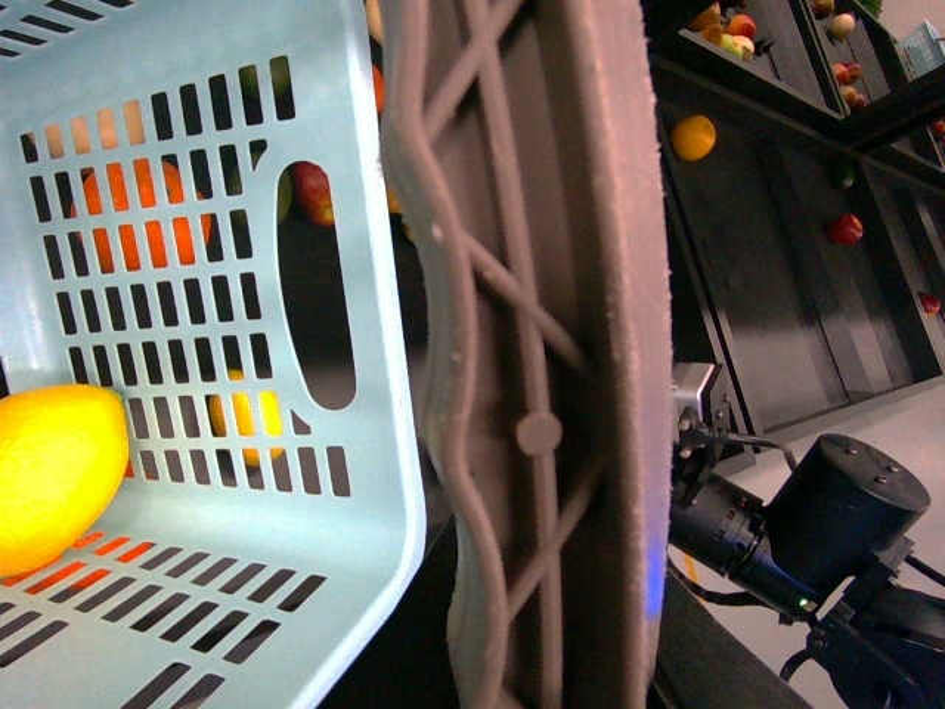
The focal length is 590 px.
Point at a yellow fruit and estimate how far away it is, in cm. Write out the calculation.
Location: (50, 473)
Opposite edges: (64, 384), (64, 551)
Span in the image = 551 - 384 = 167 px
True span ≈ 7.7 cm
Depth = focal length * true span / span in the image = 590 * 7.7 / 167 = 27.2 cm
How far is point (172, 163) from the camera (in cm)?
26.3
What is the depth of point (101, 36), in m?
0.253
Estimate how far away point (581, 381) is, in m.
0.070
